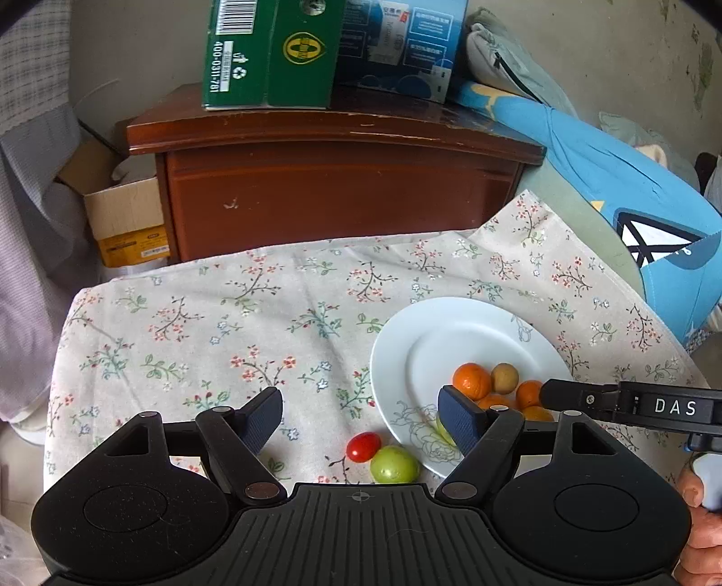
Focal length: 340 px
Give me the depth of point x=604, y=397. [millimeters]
145 millimeters.
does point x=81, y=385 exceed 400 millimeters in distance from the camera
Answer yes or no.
No.
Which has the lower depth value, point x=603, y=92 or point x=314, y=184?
Point x=314, y=184.
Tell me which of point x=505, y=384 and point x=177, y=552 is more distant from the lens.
Point x=505, y=384.
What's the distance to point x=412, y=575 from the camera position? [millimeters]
37 millimeters.
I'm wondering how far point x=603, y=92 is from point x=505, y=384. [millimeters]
1155 millimeters.
